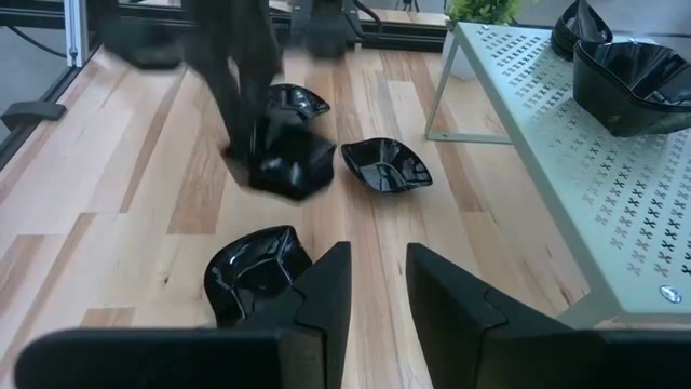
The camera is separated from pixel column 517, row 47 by 35.4 centimetres.
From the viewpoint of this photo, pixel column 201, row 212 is 36.2 centimetres away.
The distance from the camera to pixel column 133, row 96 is 48.0 centimetres.
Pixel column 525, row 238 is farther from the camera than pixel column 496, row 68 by 7.0 centimetres.
